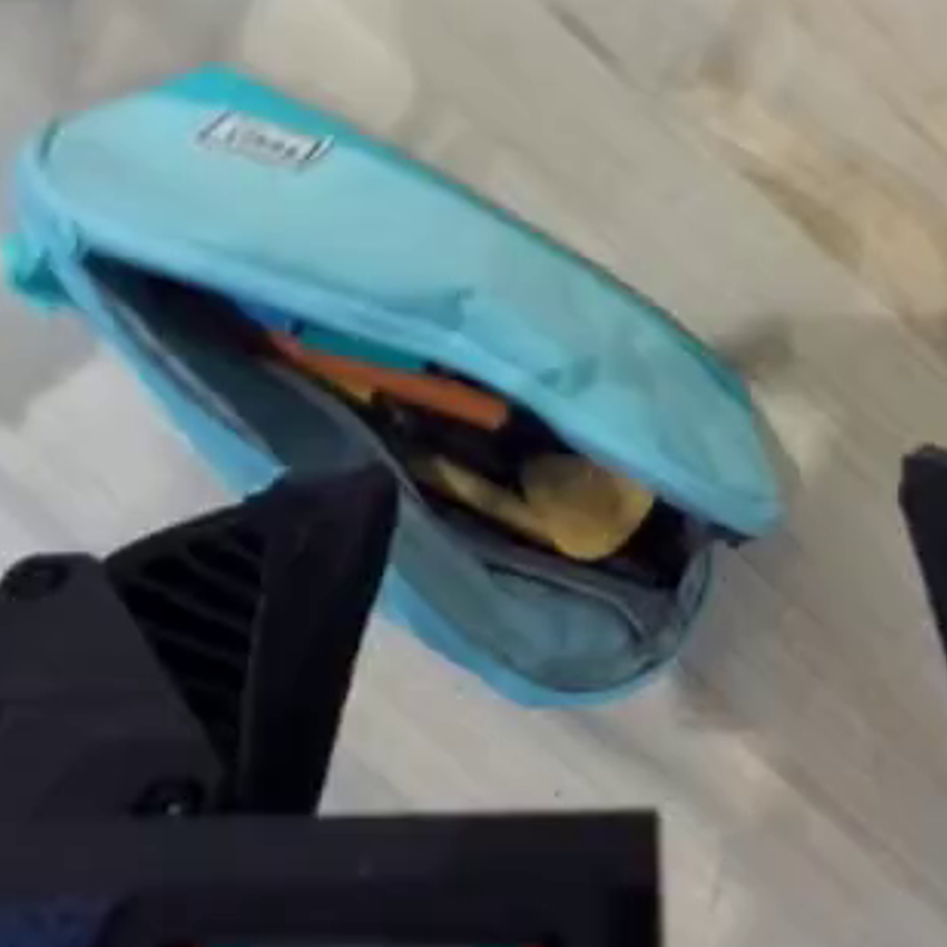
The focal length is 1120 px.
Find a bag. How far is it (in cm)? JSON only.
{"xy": [231, 222], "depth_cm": 28.5}
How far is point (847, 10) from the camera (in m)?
0.350
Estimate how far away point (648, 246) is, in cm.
36.1
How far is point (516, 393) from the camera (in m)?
0.273
